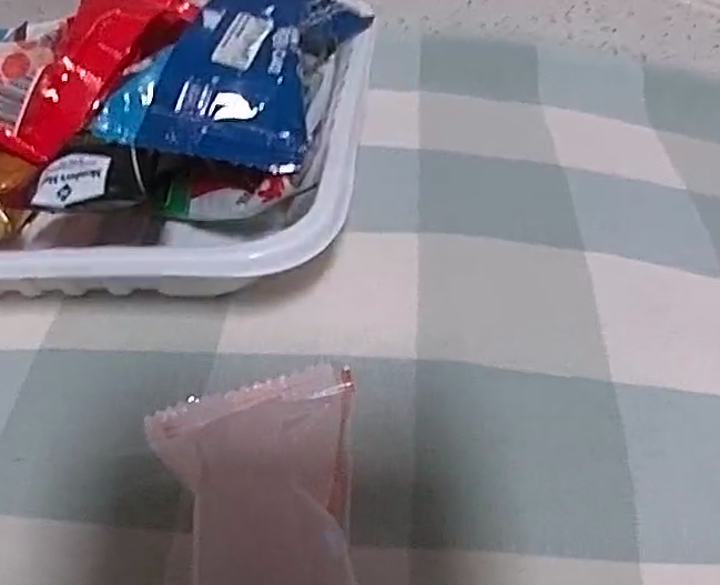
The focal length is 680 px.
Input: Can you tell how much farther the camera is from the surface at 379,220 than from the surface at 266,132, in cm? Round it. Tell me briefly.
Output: That's about 4 centimetres.
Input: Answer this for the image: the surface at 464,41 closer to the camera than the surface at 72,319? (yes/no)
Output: no
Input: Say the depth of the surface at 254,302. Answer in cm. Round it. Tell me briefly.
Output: Estimated at 19 centimetres.
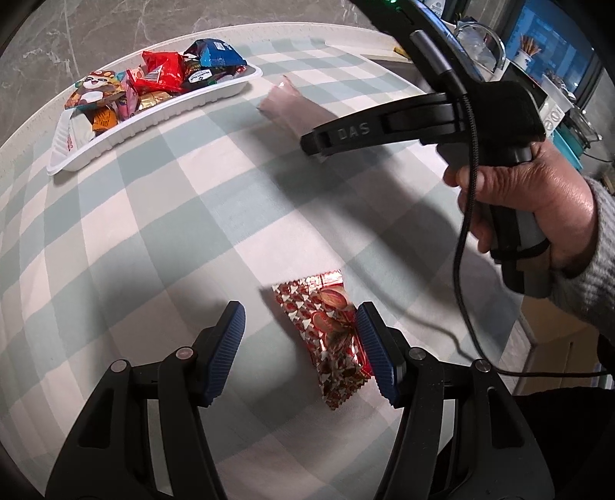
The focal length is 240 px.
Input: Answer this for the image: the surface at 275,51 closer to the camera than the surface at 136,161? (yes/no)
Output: no
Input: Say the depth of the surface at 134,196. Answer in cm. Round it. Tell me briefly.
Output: Estimated at 17 centimetres.
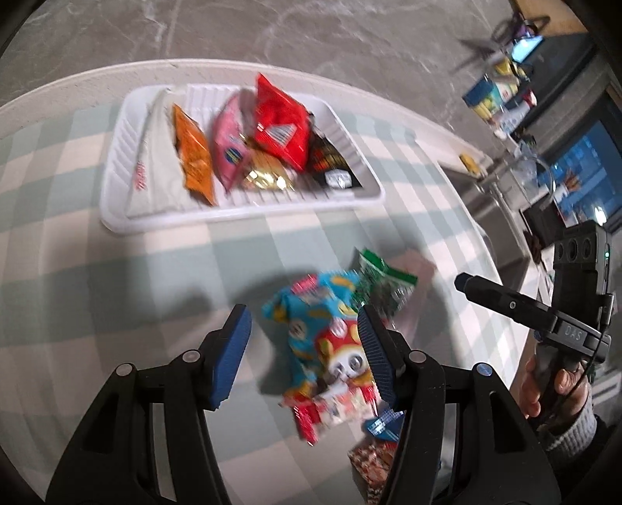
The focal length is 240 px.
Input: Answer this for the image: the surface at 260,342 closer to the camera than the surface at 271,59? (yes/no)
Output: yes
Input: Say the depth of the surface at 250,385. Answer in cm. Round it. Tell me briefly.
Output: Estimated at 17 centimetres.
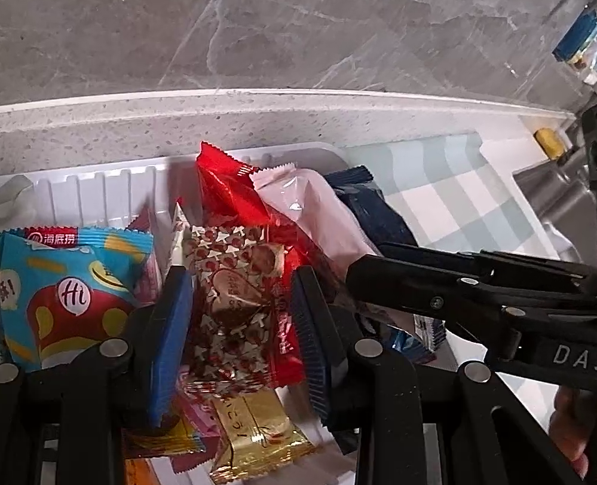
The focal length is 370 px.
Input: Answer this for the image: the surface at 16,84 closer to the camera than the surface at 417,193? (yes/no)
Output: yes
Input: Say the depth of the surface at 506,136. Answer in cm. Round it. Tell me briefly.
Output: Estimated at 64 centimetres.
